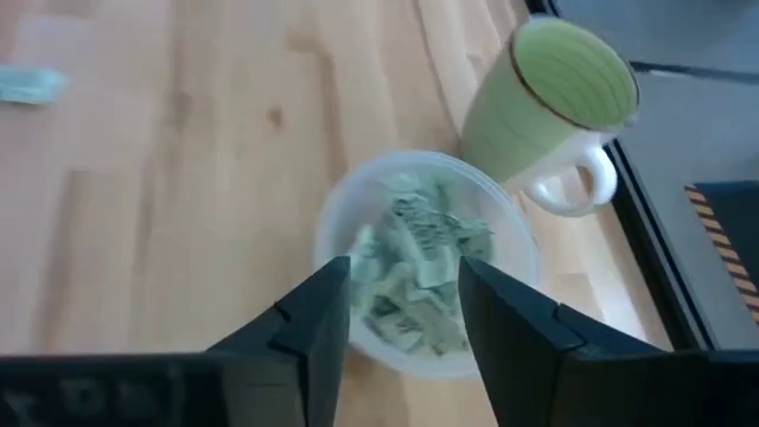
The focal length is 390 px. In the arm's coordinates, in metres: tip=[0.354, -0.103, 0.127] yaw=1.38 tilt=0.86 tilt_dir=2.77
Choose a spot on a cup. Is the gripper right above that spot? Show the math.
Cup: pixel (560, 128)
Going straight down, the gripper lands at: (371, 322)
Gap right in the picture ≈ 0.100 m
Gap up in the picture ≈ 0.104 m
Picture right, in the arm's axes = (cos(yaw), sin(yaw)) = (cos(1.38), sin(1.38)) = (0.190, 0.982)
Picture up, in the arm's axes = (-sin(yaw), cos(yaw)) = (-0.982, 0.190)
Move = gap right × picture right + gap up × picture up = 0.100 × (0.190, 0.982) + 0.104 × (-0.982, 0.190) = (-0.083, 0.118) m
New position = tip + move = (0.354, -0.103) + (-0.083, 0.118) = (0.271, 0.015) m
Length of the move = √((-0.083)² + 0.118²) = 0.144 m
Lined up (within 0.02 m)? 0.144 ≥ 0.02, so no
